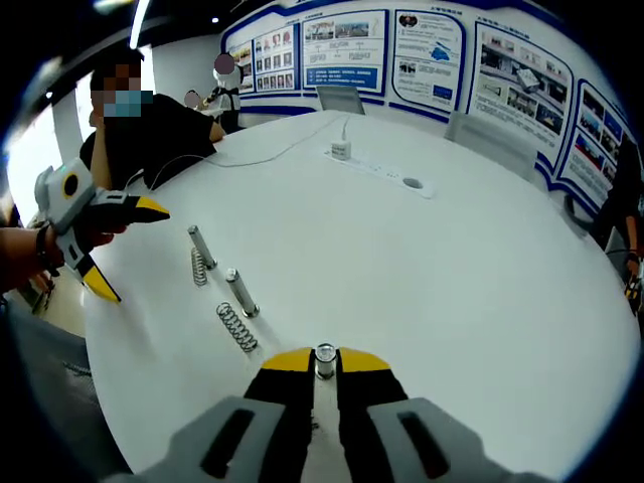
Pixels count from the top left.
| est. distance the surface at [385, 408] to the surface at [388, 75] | 91.9 inches |
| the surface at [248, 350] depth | 6.2 inches |
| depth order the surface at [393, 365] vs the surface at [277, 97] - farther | The surface at [277, 97] |
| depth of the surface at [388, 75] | 59.0 inches |
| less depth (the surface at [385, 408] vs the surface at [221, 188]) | The surface at [385, 408] |
